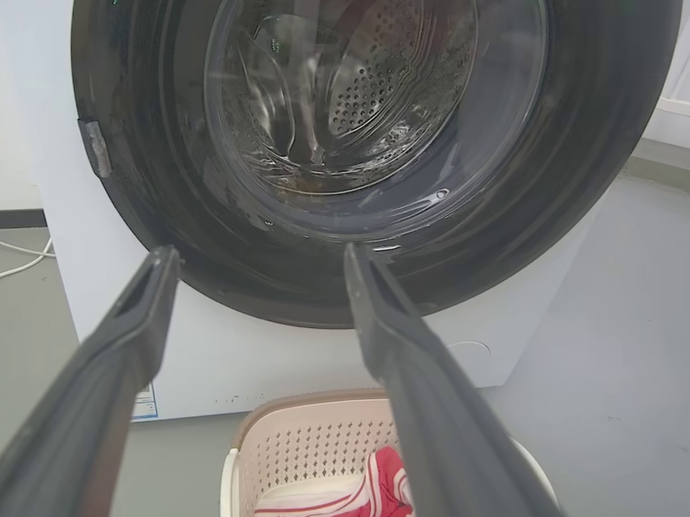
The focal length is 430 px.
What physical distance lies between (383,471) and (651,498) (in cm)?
40.1

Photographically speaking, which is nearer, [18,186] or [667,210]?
[18,186]

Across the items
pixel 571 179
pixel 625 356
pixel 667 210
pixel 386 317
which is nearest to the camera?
pixel 386 317

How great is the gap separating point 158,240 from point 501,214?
352mm

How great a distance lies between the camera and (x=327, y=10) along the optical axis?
364 millimetres

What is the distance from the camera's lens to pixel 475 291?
50.9 cm

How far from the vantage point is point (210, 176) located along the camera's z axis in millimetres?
377

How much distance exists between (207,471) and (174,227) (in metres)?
0.379

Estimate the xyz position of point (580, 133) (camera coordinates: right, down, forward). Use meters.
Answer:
(0.222, -0.120, 0.435)

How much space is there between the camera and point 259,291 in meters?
0.447

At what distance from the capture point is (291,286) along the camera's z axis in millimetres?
458

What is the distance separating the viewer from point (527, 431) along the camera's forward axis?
2.333 feet

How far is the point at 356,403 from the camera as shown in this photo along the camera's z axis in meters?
0.543

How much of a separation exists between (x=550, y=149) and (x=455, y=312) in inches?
9.66

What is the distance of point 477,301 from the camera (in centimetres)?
60.2

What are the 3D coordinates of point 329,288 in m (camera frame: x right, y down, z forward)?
(-0.018, 0.032, 0.473)

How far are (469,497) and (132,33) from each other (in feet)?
1.117

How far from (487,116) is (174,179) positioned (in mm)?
321

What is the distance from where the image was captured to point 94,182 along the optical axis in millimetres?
353

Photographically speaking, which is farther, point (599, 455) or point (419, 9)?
point (599, 455)

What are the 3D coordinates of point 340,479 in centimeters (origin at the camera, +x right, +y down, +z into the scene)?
(-0.8, 29.2, 58.4)

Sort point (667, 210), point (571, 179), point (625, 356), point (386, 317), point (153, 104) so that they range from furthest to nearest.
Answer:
point (667, 210), point (625, 356), point (571, 179), point (153, 104), point (386, 317)
